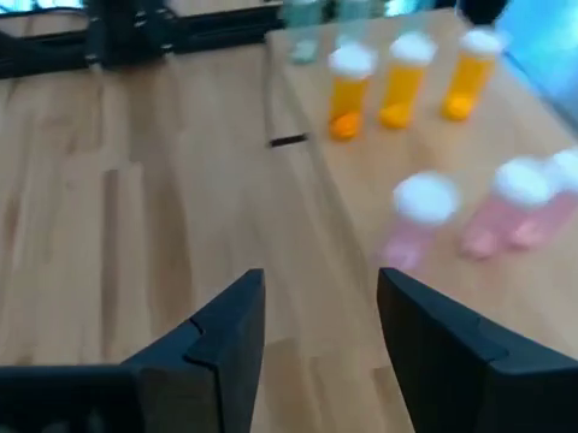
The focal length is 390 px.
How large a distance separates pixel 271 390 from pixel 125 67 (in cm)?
49.1

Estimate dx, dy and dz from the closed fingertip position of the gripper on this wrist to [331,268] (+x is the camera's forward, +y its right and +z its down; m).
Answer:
(0.285, 0.032, 0.034)

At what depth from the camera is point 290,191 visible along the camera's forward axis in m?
0.45

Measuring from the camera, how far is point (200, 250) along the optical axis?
15.86 inches

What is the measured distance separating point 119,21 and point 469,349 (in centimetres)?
63.1

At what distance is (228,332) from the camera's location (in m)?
0.07

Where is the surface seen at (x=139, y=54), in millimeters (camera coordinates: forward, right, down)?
(574, -222, -239)

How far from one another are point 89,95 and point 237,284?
21.37 inches

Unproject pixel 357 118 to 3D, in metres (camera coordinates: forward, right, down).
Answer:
(0.279, 0.049, -0.070)

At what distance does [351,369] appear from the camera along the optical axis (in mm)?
340

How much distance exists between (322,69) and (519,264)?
218 mm

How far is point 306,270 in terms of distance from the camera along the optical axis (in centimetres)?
39.3

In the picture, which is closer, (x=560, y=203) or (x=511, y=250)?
(x=560, y=203)

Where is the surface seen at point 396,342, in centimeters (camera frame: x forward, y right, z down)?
(9.1, 2.5, 3.0)

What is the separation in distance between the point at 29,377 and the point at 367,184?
24.8 cm

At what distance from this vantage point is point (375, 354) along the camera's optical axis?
348 mm

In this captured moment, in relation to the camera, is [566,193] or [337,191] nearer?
[566,193]

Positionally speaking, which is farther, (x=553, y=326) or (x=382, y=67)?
(x=382, y=67)

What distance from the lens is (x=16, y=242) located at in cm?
40.4

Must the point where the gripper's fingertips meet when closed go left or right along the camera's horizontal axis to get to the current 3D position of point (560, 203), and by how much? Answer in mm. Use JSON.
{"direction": "right", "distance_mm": 127}

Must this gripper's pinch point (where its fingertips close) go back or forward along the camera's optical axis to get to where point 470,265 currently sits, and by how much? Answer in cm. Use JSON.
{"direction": "forward", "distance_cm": 12.6}

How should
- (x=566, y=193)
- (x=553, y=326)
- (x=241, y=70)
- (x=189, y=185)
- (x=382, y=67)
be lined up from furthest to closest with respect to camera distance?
1. (x=241, y=70)
2. (x=189, y=185)
3. (x=382, y=67)
4. (x=553, y=326)
5. (x=566, y=193)

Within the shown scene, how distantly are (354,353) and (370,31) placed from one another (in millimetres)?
301

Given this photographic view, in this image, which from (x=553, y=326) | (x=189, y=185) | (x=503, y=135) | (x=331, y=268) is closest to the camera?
(x=553, y=326)

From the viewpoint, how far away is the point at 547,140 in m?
0.30

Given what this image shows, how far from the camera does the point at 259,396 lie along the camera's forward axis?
1.071 ft

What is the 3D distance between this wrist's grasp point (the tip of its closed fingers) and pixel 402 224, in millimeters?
95
